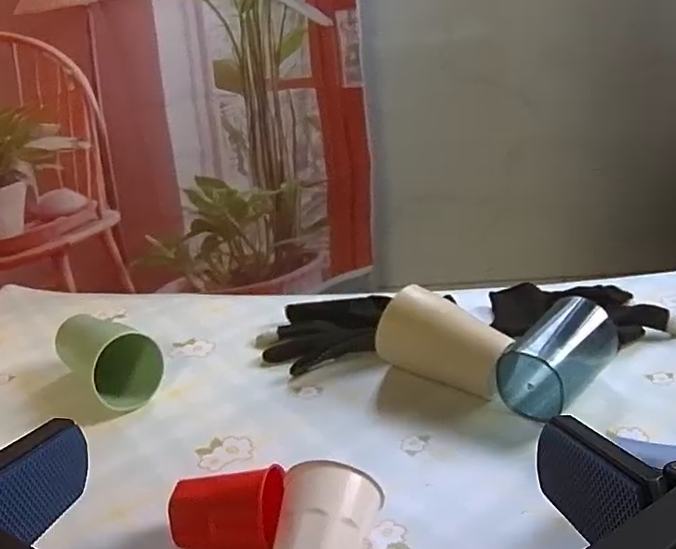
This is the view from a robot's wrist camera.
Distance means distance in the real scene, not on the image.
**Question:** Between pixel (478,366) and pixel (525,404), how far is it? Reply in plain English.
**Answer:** Going straight from pixel (525,404) to pixel (478,366) covers 49 millimeters.

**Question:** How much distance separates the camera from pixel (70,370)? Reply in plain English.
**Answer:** The distance between the lens and pixel (70,370) is 633 millimeters.

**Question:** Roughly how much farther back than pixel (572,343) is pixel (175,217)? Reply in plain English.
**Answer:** Depth-wise, pixel (175,217) exceeds pixel (572,343) by 676 millimeters.

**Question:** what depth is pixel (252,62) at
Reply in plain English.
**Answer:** From where the picture was taken, pixel (252,62) is about 1154 millimeters away.

